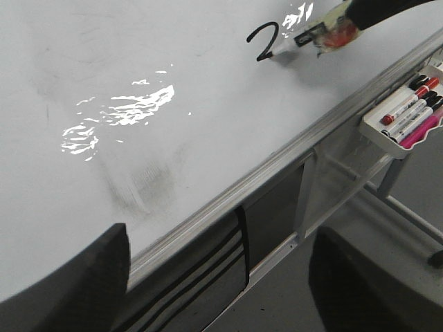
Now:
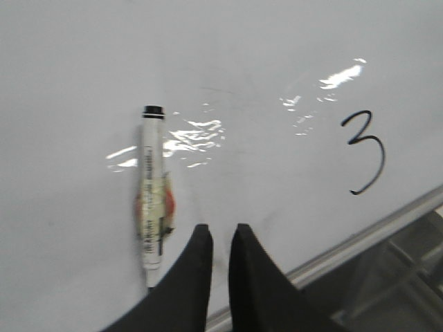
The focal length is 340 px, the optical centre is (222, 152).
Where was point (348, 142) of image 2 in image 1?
[258, 59]
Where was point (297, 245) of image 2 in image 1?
[218, 172]
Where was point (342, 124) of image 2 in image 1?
[248, 40]
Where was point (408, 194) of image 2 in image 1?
[327, 105]
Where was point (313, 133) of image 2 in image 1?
[218, 54]
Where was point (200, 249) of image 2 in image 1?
on the gripper
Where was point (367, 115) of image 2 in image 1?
[273, 27]
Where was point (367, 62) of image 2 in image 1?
out of view
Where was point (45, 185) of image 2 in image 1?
out of view
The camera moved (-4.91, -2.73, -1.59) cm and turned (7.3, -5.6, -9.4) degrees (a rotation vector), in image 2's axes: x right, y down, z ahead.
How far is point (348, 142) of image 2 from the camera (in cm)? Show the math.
In image 1: (258, 59)
Lens distortion: small
Without the rotation = (258, 59) rotated by (-7.3, 5.6, 9.4) degrees = (302, 113)
Shift in x = 302 - 348 = -46 px
Pixels from centre = 302 - 222 = 80 px
Depth = (focal length * move right - pixels from centre * move ahead) / shift = (340 * (-4.91) - 80 * (-1.59)) / (-46) = (-1669.4 - (-127.2)) / (-46) = -1542.2 / (-46) = 33.5 cm
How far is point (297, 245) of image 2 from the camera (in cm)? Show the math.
In image 1: (218, 172)
Lens distortion: small
Without the rotation = (218, 172) rotated by (-7.3, 5.6, 9.4) degrees = (245, 218)
Shift in x = 245 - 297 = -52 px
Pixels from centre = 245 - 222 = 23 px
Depth = (focal length * move right - pixels from centre * move ahead) / shift = (340 * (-4.91) - 23 * (-1.59)) / (-52) = (-1669.4 - (-36.57)) / (-52) = -1632.83 / (-52) = 31.4 cm
